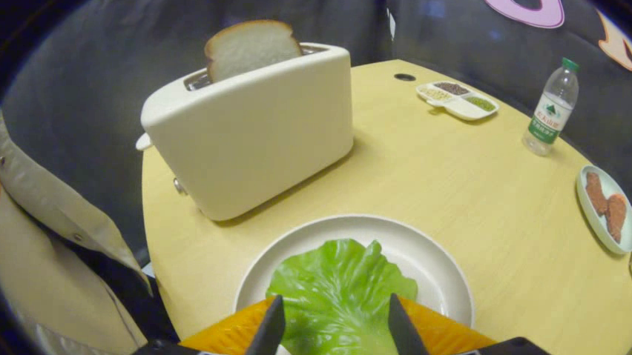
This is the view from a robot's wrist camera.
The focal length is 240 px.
pixel of the green lettuce leaf: <338, 303>
the surface at <219, 286> → the surface at <325, 347> length: 14.7 centimeters.
the surface at <463, 110> to the cream toaster @ <251, 133> straight line: 37.7 centimeters.
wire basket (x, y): Not in the image.
